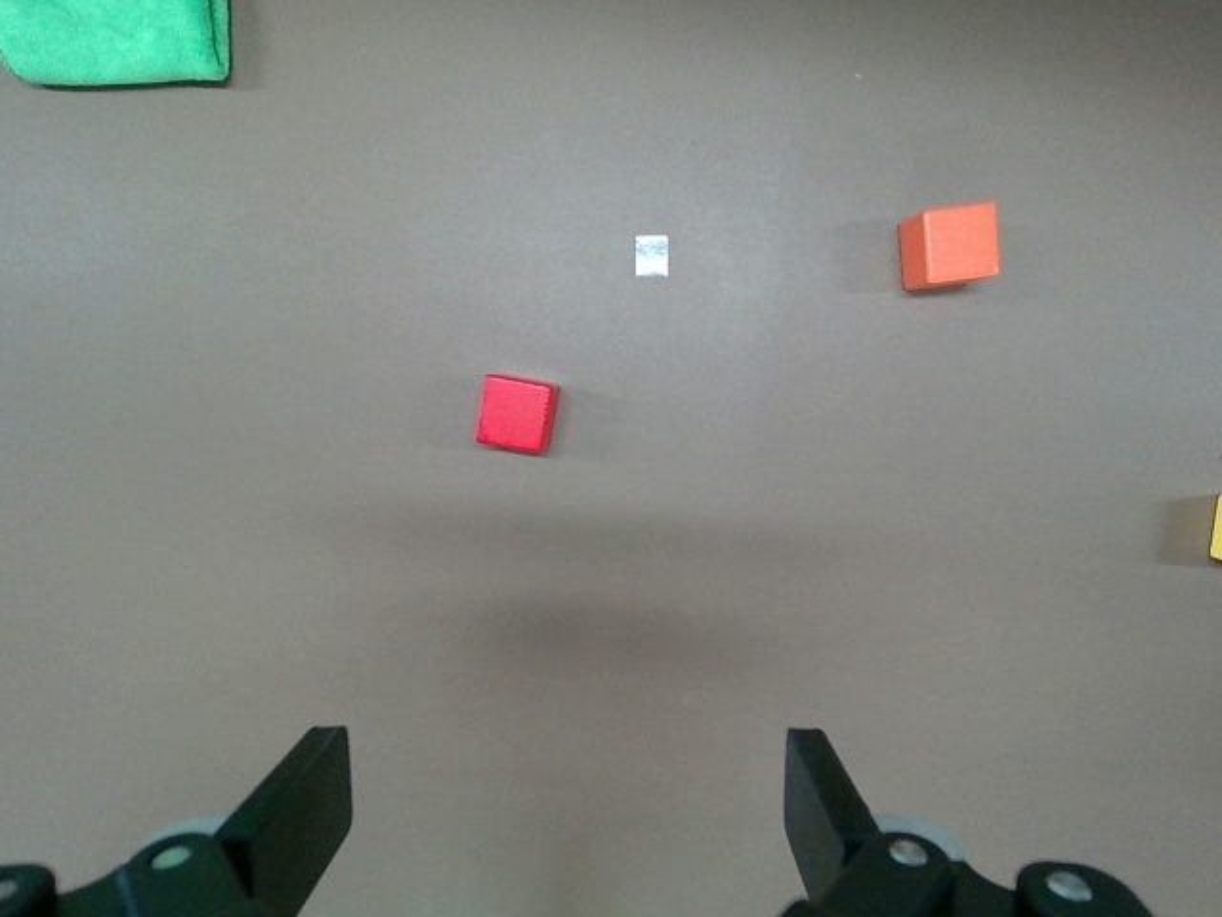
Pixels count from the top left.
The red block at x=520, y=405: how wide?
approximately 2.0 inches

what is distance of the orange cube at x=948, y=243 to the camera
approximately 19.7 inches

